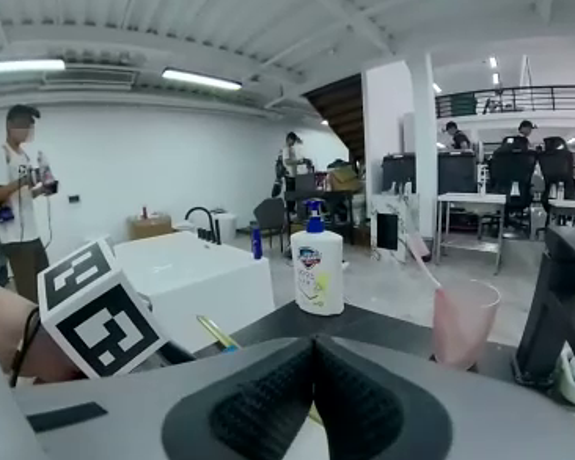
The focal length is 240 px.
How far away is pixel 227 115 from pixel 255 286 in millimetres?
4607

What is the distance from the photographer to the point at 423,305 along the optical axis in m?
1.83

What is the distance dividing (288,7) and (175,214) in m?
4.00

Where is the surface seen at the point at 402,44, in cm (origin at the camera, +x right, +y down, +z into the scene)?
(154.5, -256.6, 251.0)

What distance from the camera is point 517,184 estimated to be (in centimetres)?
200.8

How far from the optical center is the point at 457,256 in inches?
106.67

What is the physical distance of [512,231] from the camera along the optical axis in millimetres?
2394

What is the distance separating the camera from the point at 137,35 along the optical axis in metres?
2.21

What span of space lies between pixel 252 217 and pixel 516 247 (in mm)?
5087

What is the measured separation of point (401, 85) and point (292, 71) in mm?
2204

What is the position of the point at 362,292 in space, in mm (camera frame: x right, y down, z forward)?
(722, 623, 2218)

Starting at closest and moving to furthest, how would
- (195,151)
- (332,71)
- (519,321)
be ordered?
(519,321) < (332,71) < (195,151)

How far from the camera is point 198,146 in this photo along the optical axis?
182.61 inches

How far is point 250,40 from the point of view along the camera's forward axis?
8.994 feet

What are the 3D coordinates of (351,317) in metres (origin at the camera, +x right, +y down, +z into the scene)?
(0.111, 0.158, 0.401)

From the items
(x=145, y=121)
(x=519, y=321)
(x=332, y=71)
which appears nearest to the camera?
(x=519, y=321)

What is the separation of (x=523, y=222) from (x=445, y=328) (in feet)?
12.27

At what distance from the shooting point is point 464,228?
9.144 ft

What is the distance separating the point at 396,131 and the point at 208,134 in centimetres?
381.2

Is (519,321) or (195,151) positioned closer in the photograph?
(519,321)

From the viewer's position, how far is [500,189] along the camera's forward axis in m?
2.21

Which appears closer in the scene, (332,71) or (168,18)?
(168,18)

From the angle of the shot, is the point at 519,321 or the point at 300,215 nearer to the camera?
the point at 519,321
